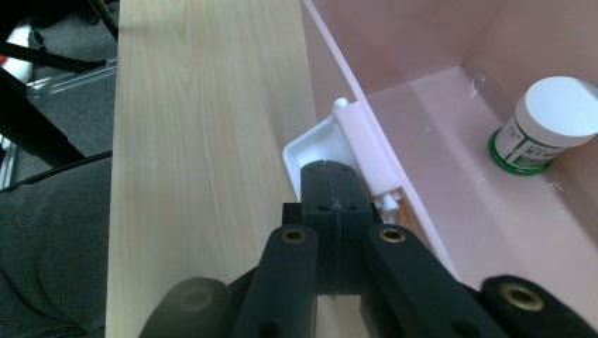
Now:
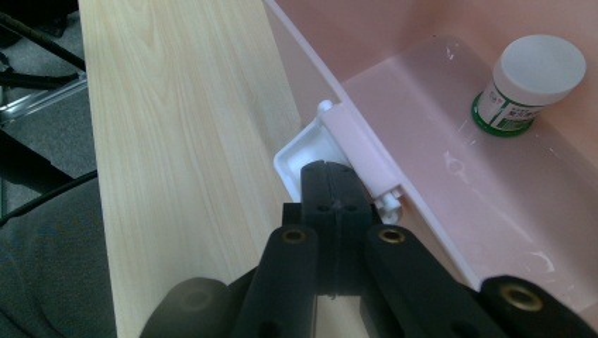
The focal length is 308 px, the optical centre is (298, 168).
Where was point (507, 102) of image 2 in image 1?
[525, 138]
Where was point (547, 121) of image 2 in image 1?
[565, 167]
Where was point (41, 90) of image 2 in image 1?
[69, 72]
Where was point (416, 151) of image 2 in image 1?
[427, 173]
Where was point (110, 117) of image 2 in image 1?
[133, 100]
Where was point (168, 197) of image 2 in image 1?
[177, 184]
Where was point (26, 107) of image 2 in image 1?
[51, 86]
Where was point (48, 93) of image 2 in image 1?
[75, 75]
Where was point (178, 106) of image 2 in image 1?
[200, 98]
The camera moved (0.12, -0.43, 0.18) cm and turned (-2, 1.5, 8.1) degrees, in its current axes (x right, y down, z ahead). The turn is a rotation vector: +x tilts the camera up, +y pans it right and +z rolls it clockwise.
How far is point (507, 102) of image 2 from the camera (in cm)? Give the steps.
Same point in image 1: (525, 138)
Lens distortion: small
Without the rotation = (525, 138) rotated by (2, -1.5, -8.1) degrees = (507, 97)
Parallax in y = 97 - 102 = -5 px, too small to triangulate
Estimated depth ≈ 18.5 cm
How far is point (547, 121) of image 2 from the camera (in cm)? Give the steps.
Same point in image 1: (565, 167)
Lens distortion: small
Without the rotation = (565, 167) rotated by (2, -1.5, -8.1) degrees = (548, 120)
Parallax in x = 548 - 547 = 1 px, too small to triangulate
Estimated depth ≈ 21.0 cm
